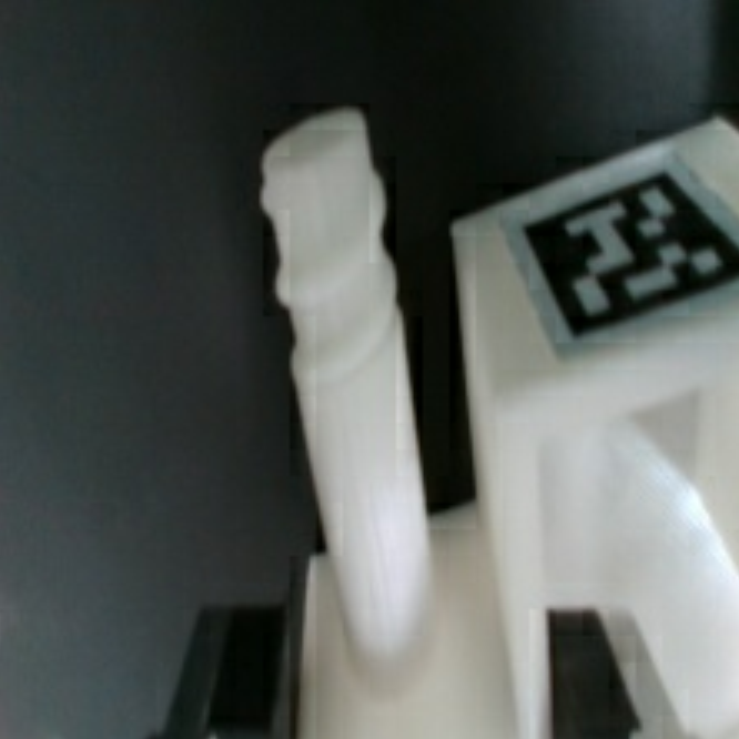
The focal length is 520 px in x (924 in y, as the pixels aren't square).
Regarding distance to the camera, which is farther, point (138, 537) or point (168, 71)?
point (138, 537)

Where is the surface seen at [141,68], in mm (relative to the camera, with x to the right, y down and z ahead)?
(-32, -24, 75)

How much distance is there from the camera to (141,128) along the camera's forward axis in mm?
77

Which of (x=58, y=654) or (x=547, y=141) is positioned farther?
(x=58, y=654)

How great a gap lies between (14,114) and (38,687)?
70 millimetres

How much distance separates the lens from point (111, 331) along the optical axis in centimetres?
8.6

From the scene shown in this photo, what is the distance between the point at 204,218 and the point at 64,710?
2.90 inches

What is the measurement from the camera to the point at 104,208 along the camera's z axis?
80 millimetres

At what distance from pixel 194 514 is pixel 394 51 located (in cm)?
5.8

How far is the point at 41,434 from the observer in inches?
3.61

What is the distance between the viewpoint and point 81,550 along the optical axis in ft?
0.328

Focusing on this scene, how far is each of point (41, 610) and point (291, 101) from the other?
0.252 feet

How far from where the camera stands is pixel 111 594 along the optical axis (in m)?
0.104

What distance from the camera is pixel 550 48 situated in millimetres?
82

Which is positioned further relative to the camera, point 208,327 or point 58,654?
point 58,654

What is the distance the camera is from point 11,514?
3.86 inches

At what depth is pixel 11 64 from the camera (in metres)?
0.074

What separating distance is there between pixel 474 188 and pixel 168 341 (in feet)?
0.173

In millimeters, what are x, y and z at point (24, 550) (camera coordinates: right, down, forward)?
(-65, 19, 100)

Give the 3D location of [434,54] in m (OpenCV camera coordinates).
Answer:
(0.010, -0.027, 0.081)

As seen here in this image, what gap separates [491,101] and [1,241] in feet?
0.253
